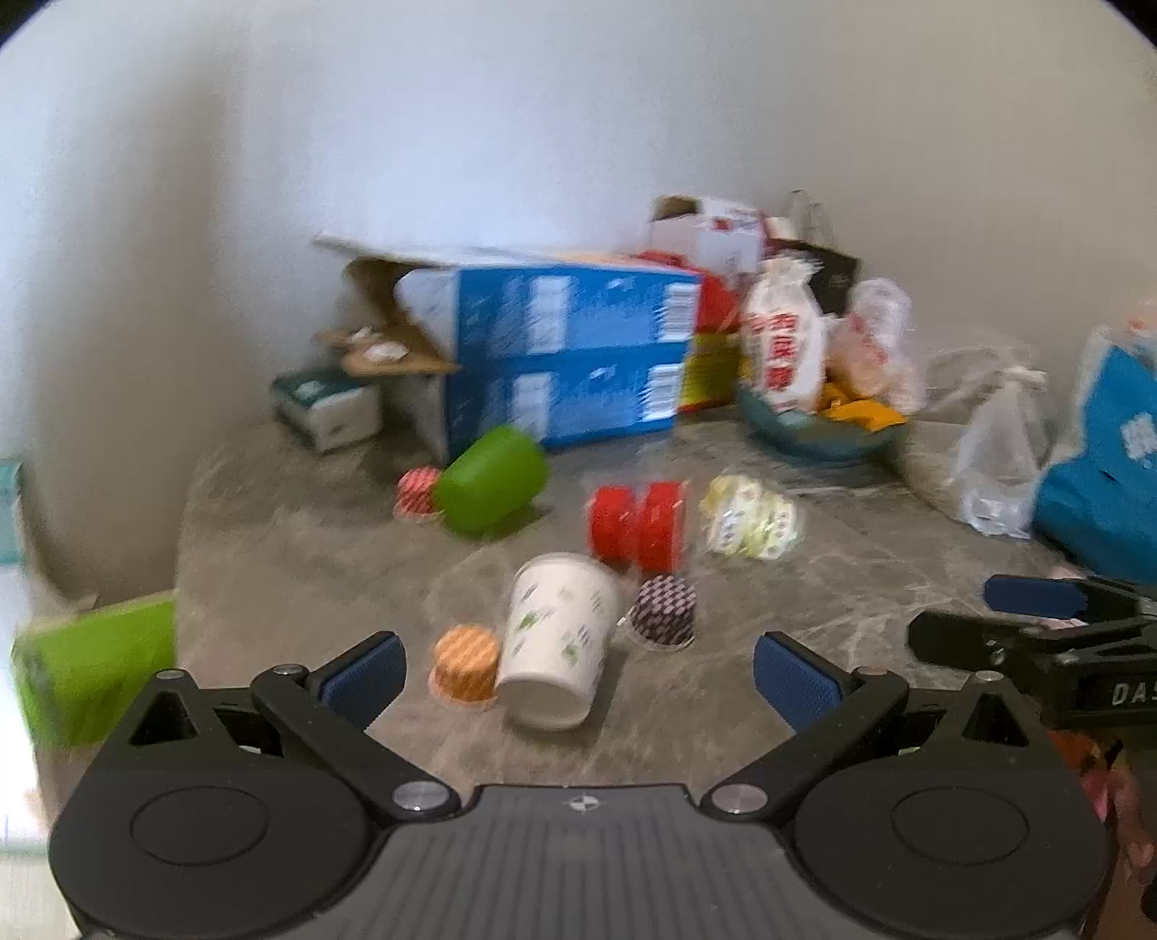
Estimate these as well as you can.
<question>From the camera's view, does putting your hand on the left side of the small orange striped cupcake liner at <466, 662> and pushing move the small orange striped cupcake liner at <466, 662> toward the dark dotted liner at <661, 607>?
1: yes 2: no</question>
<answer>1</answer>
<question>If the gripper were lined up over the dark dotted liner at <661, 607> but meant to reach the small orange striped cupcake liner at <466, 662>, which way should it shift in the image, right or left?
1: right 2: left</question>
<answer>2</answer>
